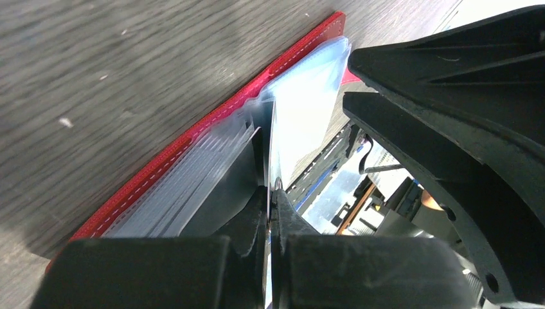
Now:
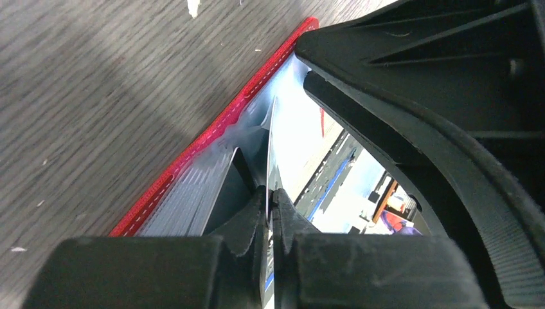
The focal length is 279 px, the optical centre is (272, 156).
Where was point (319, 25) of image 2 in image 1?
[351, 17]
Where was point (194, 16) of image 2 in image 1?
out of view
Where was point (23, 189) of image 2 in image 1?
[97, 52]
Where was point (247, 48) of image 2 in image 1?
[302, 8]
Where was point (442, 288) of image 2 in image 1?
on the gripper
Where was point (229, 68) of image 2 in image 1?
[284, 20]
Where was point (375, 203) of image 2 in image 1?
[336, 227]
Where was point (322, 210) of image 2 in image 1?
hidden
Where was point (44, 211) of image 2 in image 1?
[103, 88]
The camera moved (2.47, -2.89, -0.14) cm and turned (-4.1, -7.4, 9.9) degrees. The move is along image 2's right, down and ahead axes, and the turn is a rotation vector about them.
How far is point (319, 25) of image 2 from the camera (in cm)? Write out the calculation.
Match in image 1: (351, 17)
Lens distortion: small
Corrected for the turn = (351, 17) rotated by (4.1, 7.4, -9.9) degrees = (366, -31)
Parallax in y = -31 - 25 = -56 px
Pixels from centre = -31 - 156 = -187 px
Depth = (focal length · move down - pixels from centre · move ahead) / parallax = (279 · (-2.89) - (-187) · (-0.14)) / (-56) = (-806.31 - 26.18) / (-56) = -832.49 / (-56) = 14.9 cm
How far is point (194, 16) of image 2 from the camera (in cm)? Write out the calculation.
Match in image 1: out of view, so can't triangulate
Estimated depth ≈ 8.2 cm
